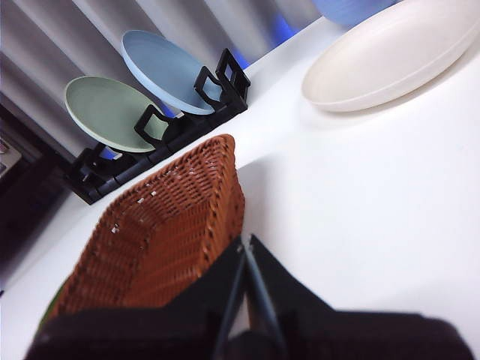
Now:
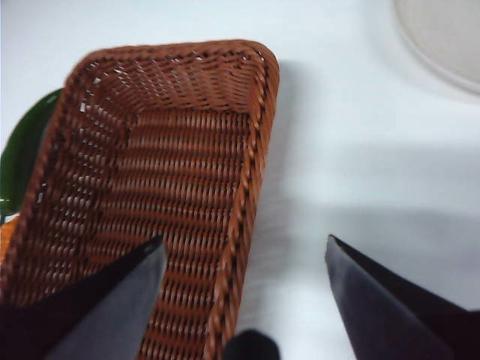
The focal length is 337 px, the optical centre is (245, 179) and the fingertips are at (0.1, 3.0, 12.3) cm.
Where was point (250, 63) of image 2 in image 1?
[217, 146]
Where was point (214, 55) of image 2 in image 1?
[195, 155]
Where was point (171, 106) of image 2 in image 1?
[178, 213]
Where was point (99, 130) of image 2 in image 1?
[125, 244]
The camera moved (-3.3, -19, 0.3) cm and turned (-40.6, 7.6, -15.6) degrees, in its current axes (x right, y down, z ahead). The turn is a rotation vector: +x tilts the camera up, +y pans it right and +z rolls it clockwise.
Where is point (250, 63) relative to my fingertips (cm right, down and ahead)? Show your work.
Match in image 1: (217, 146)
Lens distortion: small
With the camera's turn undone = (217, 146) rotated by (40.6, -7.6, 15.6) degrees = (205, -194)
Shift in y = -194 - 63 = -257 px
Pixels from centre = -194 - 179 = -373 px
Depth = (focal length × move down - pixels from centre × move ahead) / shift = (337 × (-19) - (-373) × 0.3) / (-257) = (-6403 - (-111.9)) / (-257) = -6291.1 / (-257) = 24.5 cm
Right of the camera = (x - centre x) × depth / focal length = (250 - 245) × 24.5 / 337 = 0.4 cm
Down from the camera = (y - centre y) × depth / focal length = (63 - 179) × 24.5 / 337 = -8.4 cm
From the fingertips = (right, down, depth) - fingertips = (0.4, -8.4, 24.5) - (0.1, 3.0, 12.3) = (0.3, -11.4, 12.2) cm
Between the fingers? no
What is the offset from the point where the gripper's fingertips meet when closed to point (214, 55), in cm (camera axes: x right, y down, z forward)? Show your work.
Match in image 1: (195, 155)
Lens distortion: small
With the camera's turn undone = (195, 155) rotated by (40.6, -7.6, 15.6) degrees = (171, -189)
Shift in y = -189 - 55 = -244 px
Pixels from centre = -189 - 179 = -368 px
Depth = (focal length × move down - pixels from centre × move ahead) / shift = (337 × (-19) - (-368) × 0.3) / (-244) = (-6403 - (-110.4)) / (-244) = -6292.6 / (-244) = 25.8 cm
Right of the camera = (x - centre x) × depth / focal length = (214 - 245) × 25.8 / 337 = -2.4 cm
Down from the camera = (y - centre y) × depth / focal length = (55 - 179) × 25.8 / 337 = -9.5 cm
From the fingertips = (right, down, depth) - fingertips = (-2.4, -9.5, 25.8) - (0.1, 3.0, 12.3) = (-2.5, -12.5, 13.5) cm
Between the fingers? no
